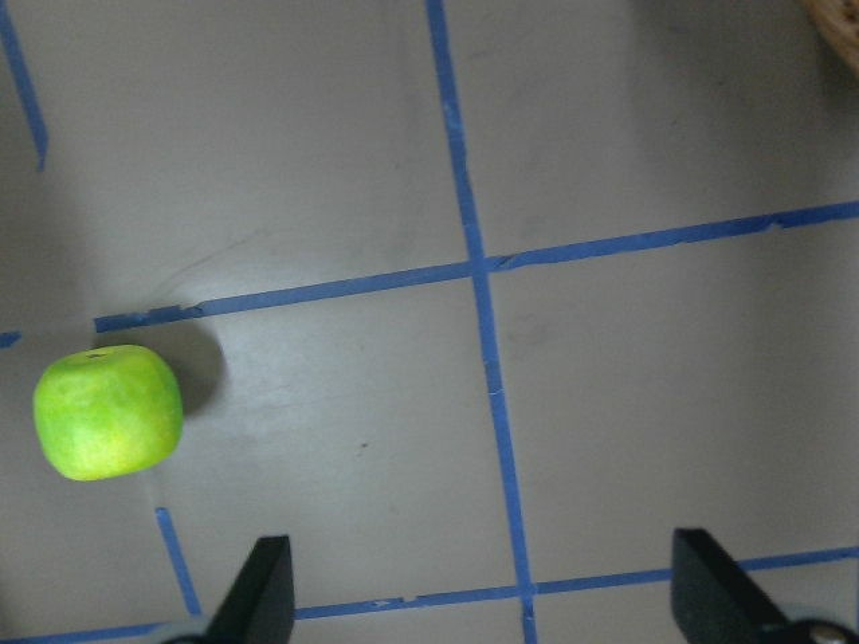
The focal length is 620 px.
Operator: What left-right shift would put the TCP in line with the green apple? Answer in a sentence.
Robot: The left-right offset of the green apple with respect to the end effector is 19.6 cm left.
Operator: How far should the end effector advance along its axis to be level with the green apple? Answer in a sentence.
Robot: The fingertips would come level with the green apple after a forward move of 19.0 cm.
